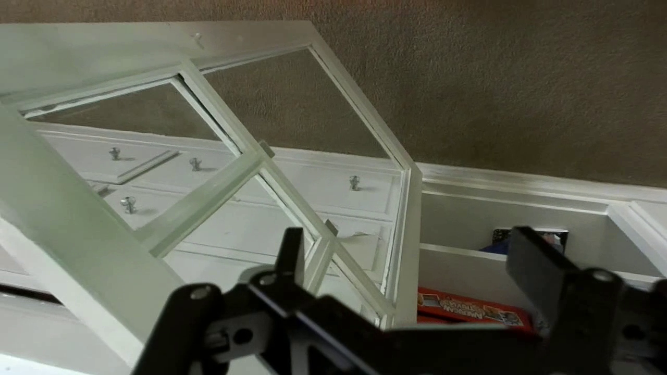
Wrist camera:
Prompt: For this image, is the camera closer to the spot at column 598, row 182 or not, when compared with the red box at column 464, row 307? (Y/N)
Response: N.

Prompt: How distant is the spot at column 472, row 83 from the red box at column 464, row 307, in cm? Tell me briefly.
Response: Estimated: 60 centimeters.

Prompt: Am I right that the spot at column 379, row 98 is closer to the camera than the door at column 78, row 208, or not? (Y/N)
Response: N.

